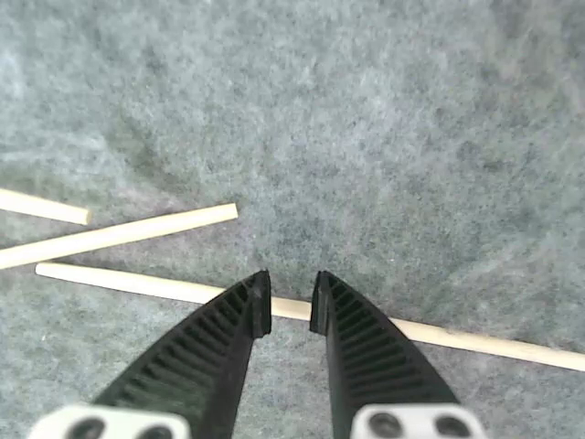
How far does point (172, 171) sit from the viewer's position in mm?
124

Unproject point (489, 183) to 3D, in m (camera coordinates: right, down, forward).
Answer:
(0.059, -0.012, 0.131)

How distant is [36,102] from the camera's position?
0.116m

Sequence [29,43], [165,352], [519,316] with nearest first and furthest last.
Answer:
[165,352] → [29,43] → [519,316]

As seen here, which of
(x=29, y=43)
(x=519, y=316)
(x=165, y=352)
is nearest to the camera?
(x=165, y=352)

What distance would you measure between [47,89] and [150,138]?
0.030 m

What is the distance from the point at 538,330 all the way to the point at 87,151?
158 millimetres

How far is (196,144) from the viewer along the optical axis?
123 millimetres

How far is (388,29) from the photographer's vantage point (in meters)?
0.117

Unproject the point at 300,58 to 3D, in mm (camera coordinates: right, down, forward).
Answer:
(0, -46, 118)

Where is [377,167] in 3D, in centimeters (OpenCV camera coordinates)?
(2.4, -1.6, 12.8)

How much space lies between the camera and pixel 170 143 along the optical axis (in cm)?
12.2

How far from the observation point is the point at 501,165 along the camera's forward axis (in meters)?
0.129

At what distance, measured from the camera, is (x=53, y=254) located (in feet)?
0.405

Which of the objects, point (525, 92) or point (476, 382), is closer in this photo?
point (525, 92)

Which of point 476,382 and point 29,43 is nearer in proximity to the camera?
point 29,43

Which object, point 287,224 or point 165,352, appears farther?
point 287,224

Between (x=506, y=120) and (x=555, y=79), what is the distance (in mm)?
18

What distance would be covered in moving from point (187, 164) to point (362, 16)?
2.59 inches

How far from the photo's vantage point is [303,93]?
4.75 inches

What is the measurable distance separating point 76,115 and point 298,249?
76 millimetres

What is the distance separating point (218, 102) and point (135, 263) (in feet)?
0.186

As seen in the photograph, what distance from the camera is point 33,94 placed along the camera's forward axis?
0.115 m
